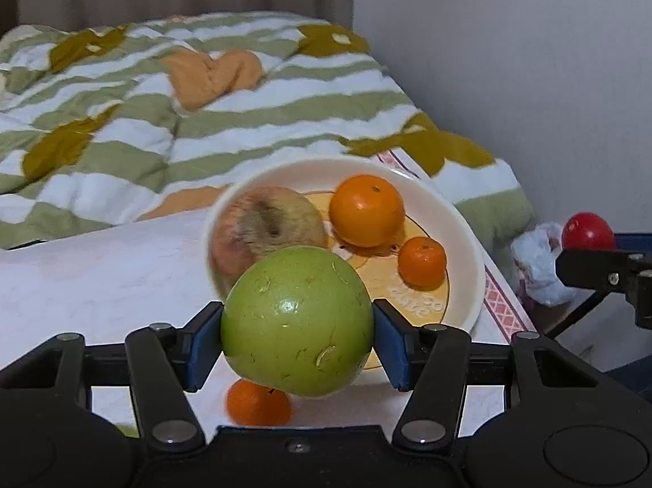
If you removed whichever of the brownish apple at (266, 225) or the small orange at (422, 264) is further right in the image, which would remain?
the brownish apple

In this photo, which edge of the brownish apple at (266, 225) faces toward the small orange at (422, 264): right or left?
right

